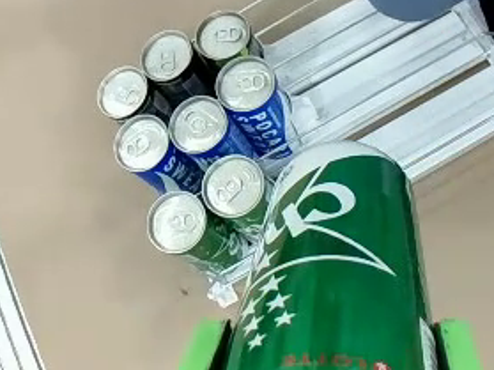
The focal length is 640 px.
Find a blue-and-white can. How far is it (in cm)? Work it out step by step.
Pixel: (247, 89)
Edge pixels: (237, 124), (284, 94)
Size in the image = √((284 - 237)² + (124 - 94)²) = 56 px
Physical size ≈ 4.7 cm
Distance from the camera = focal length · physical size / size in the image = 640 · 4.7 / 56 = 53.7 cm
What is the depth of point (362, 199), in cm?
16.5
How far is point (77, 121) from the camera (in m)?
0.711
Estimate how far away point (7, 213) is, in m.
0.694
